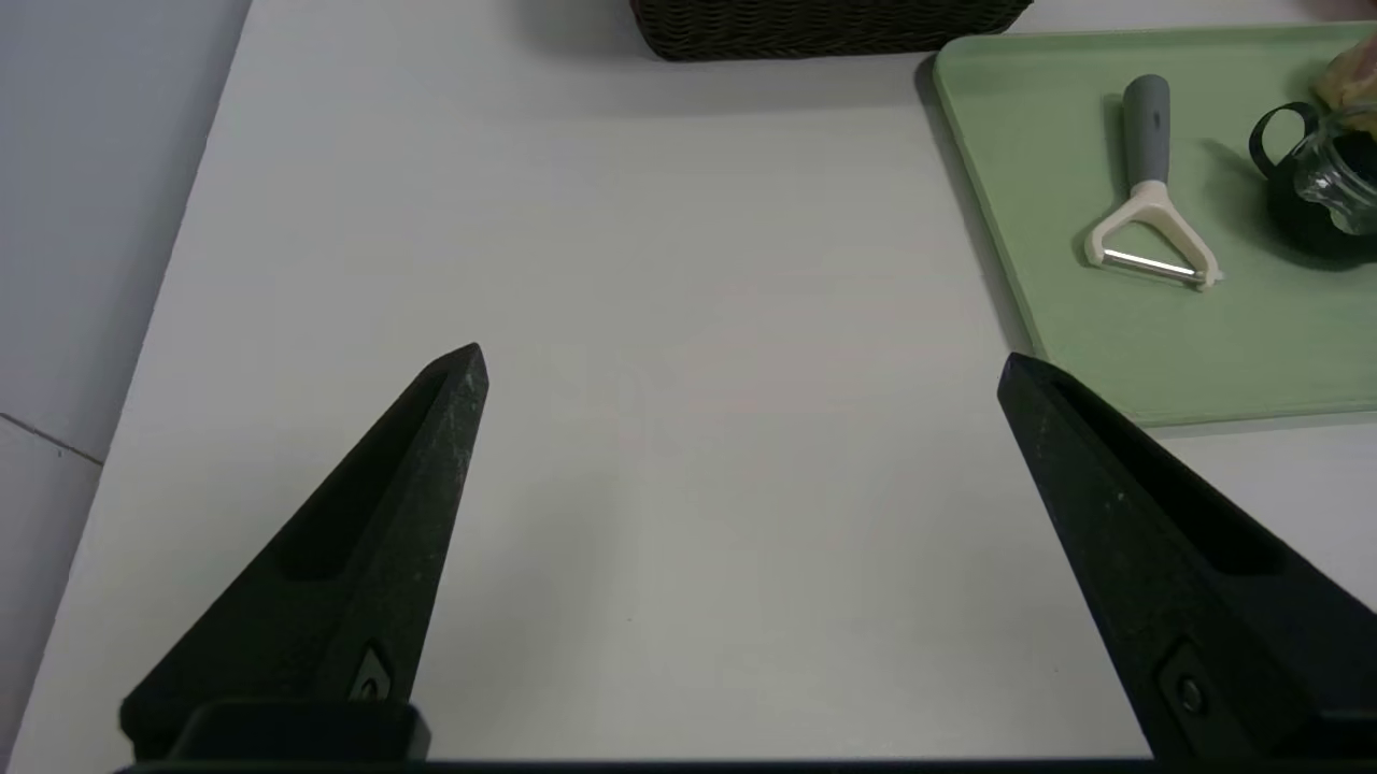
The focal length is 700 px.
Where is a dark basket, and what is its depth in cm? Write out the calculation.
Position in the image: (834, 33)
Edge pixels: (641, 30), (1003, 30)
Size in pixels = 1003 − 641 = 362 px
True size ≈ 22.5 cm
Depth = focal length × true size ÷ size in pixels = 700 × 22.5 ÷ 362 = 43.5 cm
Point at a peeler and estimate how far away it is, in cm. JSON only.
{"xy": [1149, 208], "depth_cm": 36.4}
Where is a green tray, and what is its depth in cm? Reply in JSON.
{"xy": [1245, 350], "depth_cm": 33.5}
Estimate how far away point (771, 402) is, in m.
0.318
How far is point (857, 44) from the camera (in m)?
0.427
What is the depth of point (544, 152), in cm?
38.8
